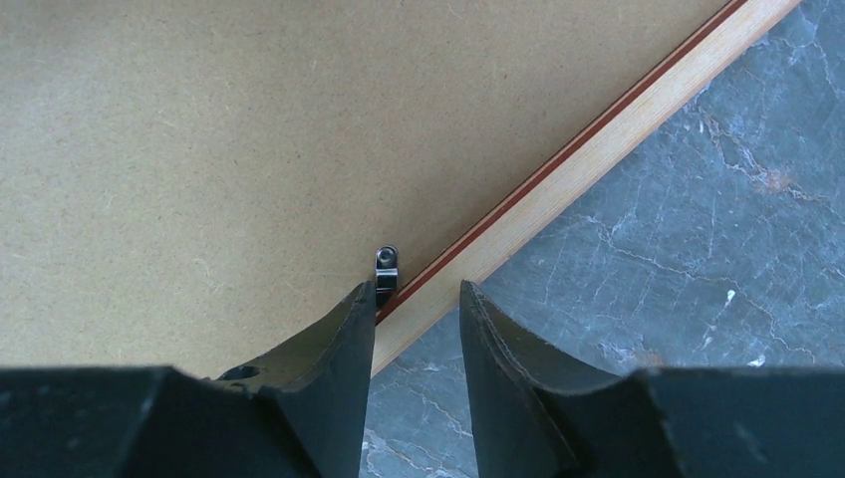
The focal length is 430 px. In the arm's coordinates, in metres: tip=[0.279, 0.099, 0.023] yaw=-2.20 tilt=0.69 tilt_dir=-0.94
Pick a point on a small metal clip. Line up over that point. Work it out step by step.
Small metal clip: pixel (386, 254)
Where the gripper would land: (408, 278)
Error right in the picture ~ -0.008 m
Error up in the picture ~ 0.009 m
Picture right, in the arm's axes = (cos(yaw), sin(yaw)) = (cos(-2.20), sin(-2.20)) = (-0.589, -0.808)
Picture up, in the arm's axes = (-sin(yaw), cos(yaw)) = (0.808, -0.589)
Move = error right * picture right + error up * picture up = -0.008 * (-0.589, -0.808) + 0.009 * (0.808, -0.589) = (0.012, 0.001) m
New position = tip + move = (0.279, 0.099) + (0.012, 0.001) = (0.291, 0.100) m
Distance to move = sqrt(0.012**2 + 0.001**2) = 0.012 m
Lined up before the move (within 0.02 m)? 0.012 < 0.02, so yes
